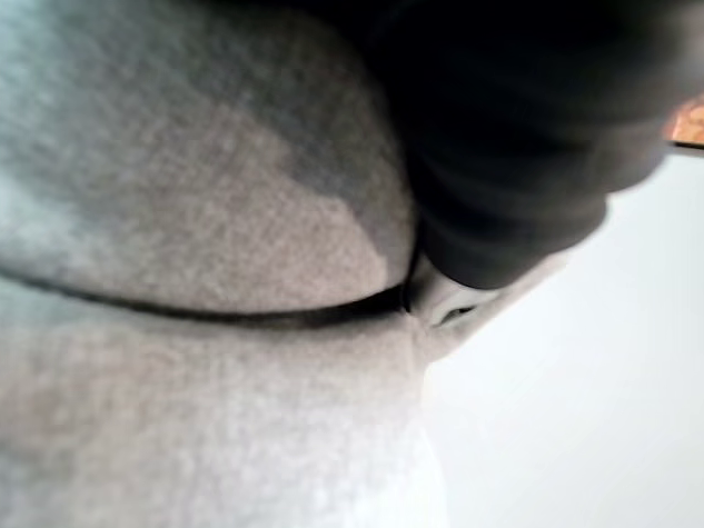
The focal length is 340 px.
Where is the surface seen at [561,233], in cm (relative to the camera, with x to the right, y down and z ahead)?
(4.0, -0.6, 6.3)

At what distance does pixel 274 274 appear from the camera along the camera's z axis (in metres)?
0.062

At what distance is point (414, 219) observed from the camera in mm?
71

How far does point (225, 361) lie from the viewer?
6.3cm

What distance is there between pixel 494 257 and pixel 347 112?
0.040 m

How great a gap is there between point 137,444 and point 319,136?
0.059 m

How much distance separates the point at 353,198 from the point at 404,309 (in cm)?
3.9

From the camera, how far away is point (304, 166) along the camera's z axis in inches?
2.31

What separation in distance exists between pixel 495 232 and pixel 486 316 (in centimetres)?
4.1

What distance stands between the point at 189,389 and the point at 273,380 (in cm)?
1.5

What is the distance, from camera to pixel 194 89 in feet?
0.165

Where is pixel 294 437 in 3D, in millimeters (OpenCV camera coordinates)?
(-11, 34, 65)

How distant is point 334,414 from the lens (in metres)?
0.071

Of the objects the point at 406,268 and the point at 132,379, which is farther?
the point at 406,268

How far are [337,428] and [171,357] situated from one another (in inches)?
1.40

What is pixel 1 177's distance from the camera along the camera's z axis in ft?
0.160

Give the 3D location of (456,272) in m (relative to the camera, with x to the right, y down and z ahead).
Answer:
(0.024, 0.002, 0.075)

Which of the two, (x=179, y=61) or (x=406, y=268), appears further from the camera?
(x=406, y=268)

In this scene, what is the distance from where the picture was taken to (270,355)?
0.222 feet

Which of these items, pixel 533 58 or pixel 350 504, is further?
pixel 350 504

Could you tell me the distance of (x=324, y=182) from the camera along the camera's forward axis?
61mm
